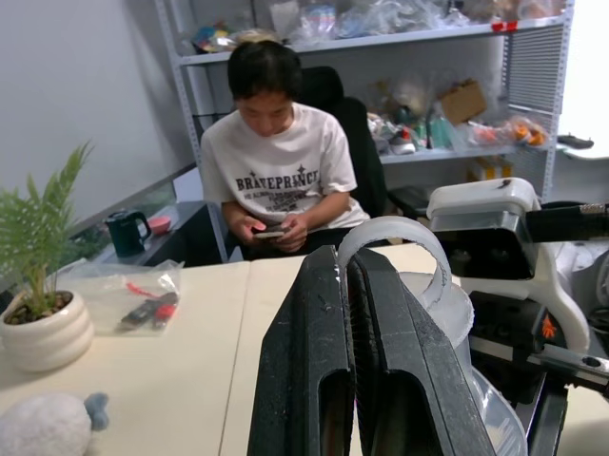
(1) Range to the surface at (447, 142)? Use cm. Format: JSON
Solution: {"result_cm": 159.1}
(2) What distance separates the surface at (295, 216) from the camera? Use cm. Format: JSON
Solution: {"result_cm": 101.0}
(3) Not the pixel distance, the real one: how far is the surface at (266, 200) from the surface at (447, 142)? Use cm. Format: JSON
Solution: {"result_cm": 93.2}
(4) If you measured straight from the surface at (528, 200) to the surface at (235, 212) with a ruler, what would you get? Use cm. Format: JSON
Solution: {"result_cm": 96.0}
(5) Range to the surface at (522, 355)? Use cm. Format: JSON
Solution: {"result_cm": 17.4}
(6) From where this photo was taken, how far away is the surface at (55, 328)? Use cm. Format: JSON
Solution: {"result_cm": 48.7}
